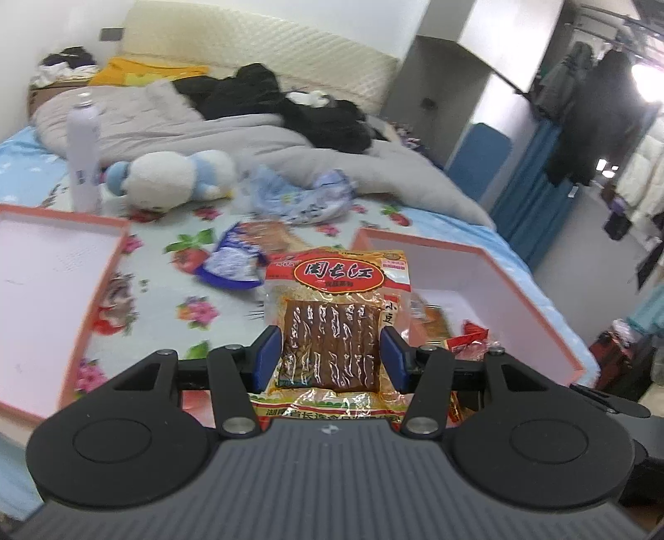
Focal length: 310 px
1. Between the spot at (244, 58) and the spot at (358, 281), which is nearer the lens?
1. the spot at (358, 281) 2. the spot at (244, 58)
1
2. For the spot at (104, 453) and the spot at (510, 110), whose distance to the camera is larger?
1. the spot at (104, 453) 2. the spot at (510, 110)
2
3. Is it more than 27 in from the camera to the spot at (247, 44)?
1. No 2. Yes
2
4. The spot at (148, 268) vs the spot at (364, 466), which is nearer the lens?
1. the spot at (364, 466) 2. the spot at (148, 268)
1
